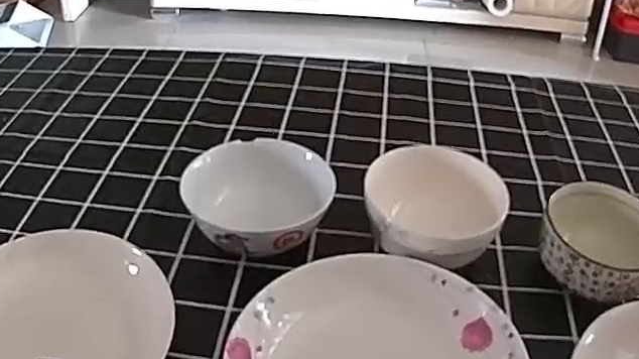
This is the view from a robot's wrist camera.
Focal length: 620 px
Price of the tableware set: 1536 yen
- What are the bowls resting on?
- On a black checked cloth
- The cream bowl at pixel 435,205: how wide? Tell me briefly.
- About 10.4 cm, judging by the image.
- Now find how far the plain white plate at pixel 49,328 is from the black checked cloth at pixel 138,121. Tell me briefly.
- About 26.7 cm apart.
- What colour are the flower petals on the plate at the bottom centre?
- The petals are pink.
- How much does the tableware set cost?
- The tableware set costs 1536 yen.
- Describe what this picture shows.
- Three bowls and some white plates, one with a pink floral pattern, are set out on a black cloth with a white grid.
